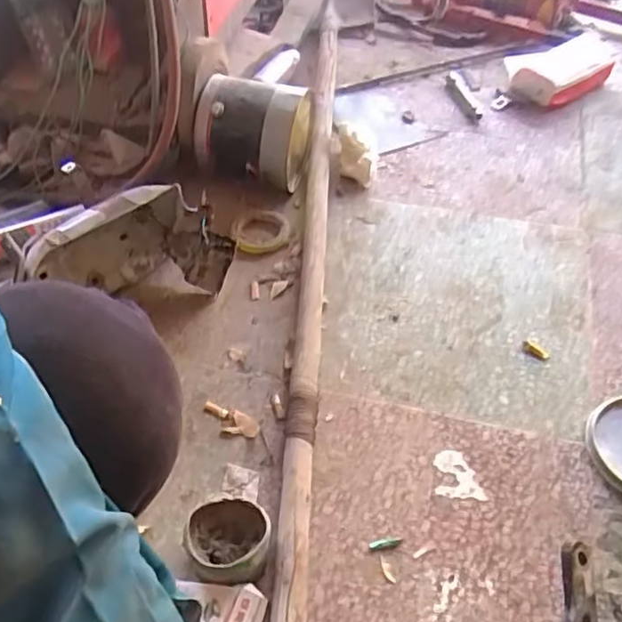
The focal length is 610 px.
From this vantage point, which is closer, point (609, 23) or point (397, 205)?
point (397, 205)

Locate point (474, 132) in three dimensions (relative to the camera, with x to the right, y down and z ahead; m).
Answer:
(0.297, -0.324, 1.207)

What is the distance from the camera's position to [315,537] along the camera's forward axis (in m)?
0.660

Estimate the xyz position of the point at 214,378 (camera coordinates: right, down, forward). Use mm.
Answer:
(-132, 93, 808)

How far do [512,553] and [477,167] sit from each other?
2.357ft

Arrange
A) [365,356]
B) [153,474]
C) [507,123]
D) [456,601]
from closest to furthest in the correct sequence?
[153,474] < [456,601] < [365,356] < [507,123]

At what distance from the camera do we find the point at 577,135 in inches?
47.50

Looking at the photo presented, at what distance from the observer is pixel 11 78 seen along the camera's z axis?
1.108 m

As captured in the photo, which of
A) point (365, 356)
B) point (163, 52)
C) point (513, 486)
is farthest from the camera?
point (163, 52)

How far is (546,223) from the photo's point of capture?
1036 mm

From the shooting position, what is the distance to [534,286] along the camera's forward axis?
93.4cm

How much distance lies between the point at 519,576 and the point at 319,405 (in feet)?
0.953

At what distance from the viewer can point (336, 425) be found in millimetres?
754

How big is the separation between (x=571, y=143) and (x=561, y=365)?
0.529 meters

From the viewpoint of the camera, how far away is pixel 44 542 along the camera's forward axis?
0.720ft

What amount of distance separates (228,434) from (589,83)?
1032 millimetres

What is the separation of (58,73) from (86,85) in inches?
2.35

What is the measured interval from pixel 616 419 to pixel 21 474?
2.439 feet

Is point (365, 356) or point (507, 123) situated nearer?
point (365, 356)

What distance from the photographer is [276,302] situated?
2.934 ft

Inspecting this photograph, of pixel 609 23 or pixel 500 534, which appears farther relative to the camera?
pixel 609 23

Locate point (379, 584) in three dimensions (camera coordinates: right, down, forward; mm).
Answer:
(72, 289, 624)

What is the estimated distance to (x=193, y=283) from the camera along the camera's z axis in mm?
902
